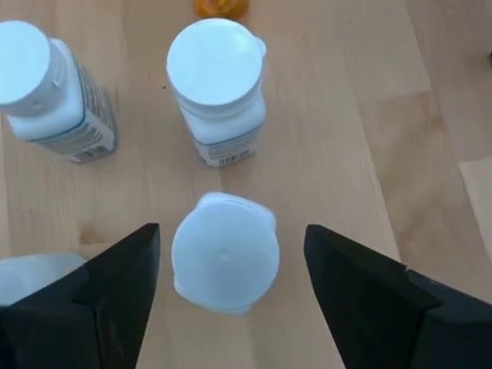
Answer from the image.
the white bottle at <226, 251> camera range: 12 centimeters.
